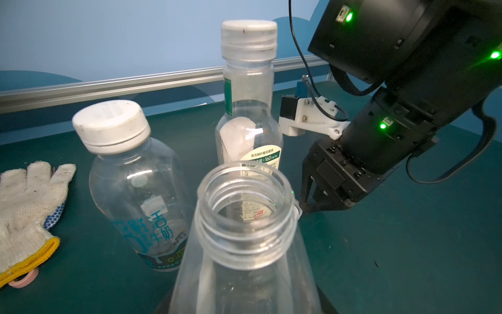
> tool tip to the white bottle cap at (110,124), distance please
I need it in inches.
About 4.3 inches from the white bottle cap at (110,124).
